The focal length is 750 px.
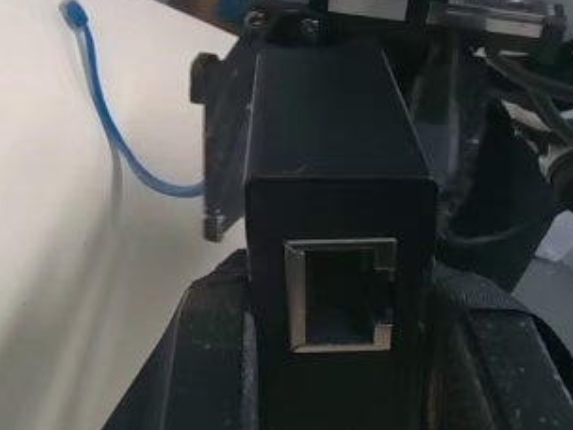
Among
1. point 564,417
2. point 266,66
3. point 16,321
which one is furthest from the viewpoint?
point 16,321

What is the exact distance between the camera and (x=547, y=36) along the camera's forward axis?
0.17m

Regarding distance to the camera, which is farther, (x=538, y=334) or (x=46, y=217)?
(x=46, y=217)

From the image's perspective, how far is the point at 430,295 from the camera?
0.08m

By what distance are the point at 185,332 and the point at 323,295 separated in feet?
0.05

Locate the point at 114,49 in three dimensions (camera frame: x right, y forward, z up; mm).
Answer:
(-112, 479, 107)

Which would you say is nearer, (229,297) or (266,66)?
(229,297)

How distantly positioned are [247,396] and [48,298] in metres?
0.22

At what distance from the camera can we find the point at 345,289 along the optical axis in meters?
0.08

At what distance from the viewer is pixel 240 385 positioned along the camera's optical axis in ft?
0.22

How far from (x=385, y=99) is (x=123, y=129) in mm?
322

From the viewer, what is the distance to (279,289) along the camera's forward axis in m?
0.08

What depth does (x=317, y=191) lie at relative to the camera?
0.08m

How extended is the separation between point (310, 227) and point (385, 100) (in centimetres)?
2.4

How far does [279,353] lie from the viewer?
0.08m

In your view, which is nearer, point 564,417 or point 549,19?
point 564,417

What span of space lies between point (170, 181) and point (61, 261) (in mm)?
95

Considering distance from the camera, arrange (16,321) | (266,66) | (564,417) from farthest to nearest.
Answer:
1. (16,321)
2. (266,66)
3. (564,417)

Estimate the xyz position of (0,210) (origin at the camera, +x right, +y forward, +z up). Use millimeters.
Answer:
(-117, 302, 2)

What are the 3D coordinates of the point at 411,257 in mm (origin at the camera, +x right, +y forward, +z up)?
(13, 79, -5)

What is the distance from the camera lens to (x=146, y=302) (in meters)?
0.30

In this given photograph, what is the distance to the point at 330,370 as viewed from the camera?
84 millimetres

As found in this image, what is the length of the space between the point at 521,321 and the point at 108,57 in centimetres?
42.6
